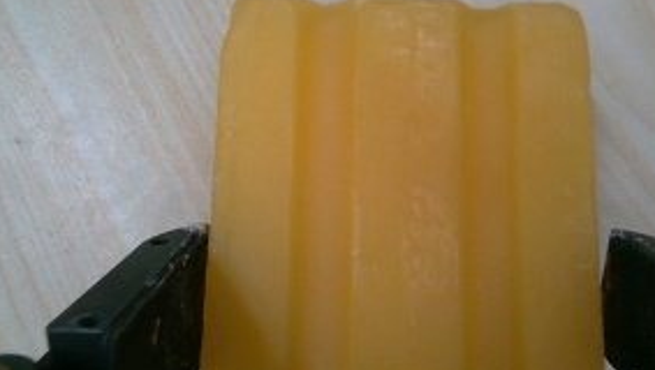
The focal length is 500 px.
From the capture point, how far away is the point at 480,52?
0.331ft

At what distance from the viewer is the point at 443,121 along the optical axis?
86 millimetres

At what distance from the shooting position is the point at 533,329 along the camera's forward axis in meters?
0.08

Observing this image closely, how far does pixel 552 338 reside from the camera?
76 mm

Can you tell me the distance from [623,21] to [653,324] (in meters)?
0.09

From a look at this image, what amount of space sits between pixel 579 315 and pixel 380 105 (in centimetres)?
4.7

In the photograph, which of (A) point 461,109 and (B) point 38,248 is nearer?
(A) point 461,109

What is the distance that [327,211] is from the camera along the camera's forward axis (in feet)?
0.26

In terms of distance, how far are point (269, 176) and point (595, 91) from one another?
9.4cm

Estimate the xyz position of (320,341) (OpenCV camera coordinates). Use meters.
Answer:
(-0.001, 0.027, 0.087)

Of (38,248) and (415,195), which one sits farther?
(38,248)

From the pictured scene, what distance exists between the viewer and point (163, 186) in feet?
0.41

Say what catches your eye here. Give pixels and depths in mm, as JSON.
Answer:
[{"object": "block", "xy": [403, 225], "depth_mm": 78}]

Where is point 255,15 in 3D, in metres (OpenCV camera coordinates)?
(-0.012, -0.030, 0.091)

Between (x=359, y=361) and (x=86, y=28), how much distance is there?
0.11m

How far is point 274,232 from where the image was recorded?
0.08m

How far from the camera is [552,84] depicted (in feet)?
0.32

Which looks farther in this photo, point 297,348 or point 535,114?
point 535,114
